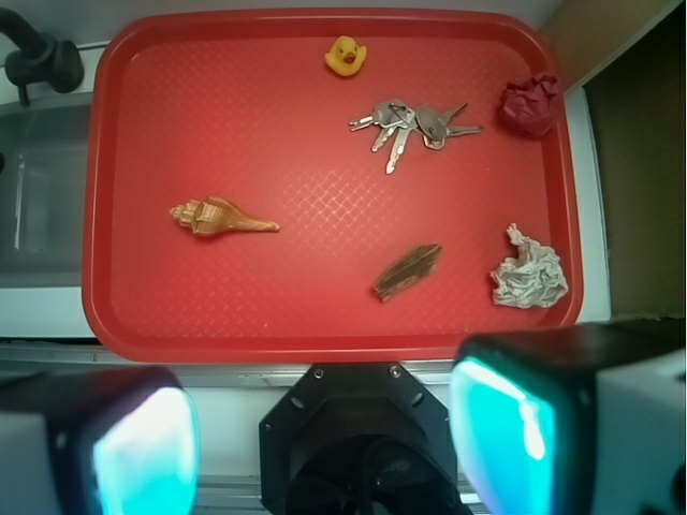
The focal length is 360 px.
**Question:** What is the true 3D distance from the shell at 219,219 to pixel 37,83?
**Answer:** Roughly 9.3 inches.

